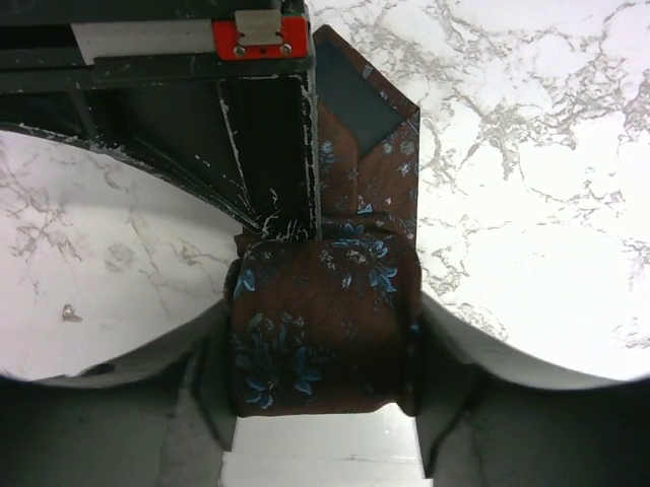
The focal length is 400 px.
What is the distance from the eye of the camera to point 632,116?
0.598 ft

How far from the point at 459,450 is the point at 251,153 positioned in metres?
0.097

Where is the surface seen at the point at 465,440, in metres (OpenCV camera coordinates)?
(0.027, 0.039, 0.078)

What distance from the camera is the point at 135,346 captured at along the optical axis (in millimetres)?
172

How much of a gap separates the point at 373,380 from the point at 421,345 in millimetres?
18

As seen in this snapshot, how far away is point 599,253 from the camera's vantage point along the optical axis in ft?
0.587

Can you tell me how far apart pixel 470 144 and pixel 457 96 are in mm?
23

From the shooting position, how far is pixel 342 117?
0.574 ft

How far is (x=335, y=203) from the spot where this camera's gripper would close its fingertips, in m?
0.041

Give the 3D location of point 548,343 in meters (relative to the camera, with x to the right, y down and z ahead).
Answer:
(0.097, 0.044, 0.177)

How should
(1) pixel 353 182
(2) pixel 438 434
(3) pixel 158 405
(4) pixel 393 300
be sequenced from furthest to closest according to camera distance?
1. (1) pixel 353 182
2. (4) pixel 393 300
3. (2) pixel 438 434
4. (3) pixel 158 405

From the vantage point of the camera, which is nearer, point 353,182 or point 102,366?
point 102,366

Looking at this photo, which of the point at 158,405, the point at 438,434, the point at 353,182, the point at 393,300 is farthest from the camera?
the point at 353,182

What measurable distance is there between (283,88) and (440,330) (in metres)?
0.075

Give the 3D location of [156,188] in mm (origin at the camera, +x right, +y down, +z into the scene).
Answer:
(-77, -25, 175)

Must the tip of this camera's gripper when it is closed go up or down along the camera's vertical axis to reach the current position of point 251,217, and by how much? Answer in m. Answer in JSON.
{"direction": "up", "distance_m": 0.028}

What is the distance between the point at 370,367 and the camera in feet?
0.383

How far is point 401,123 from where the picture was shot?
0.175 metres

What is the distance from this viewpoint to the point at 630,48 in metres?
0.184

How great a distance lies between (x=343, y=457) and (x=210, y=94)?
0.500 ft

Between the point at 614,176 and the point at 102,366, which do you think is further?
the point at 614,176

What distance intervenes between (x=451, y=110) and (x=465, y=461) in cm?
14.8

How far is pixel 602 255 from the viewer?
17.9 centimetres

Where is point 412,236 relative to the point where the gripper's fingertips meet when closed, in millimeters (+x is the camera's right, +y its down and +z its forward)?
(37, -22, 24)

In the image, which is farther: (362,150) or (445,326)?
(362,150)

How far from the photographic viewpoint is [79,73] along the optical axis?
0.092m

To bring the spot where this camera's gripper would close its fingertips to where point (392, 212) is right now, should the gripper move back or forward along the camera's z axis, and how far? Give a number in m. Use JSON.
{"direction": "forward", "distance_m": 0.022}
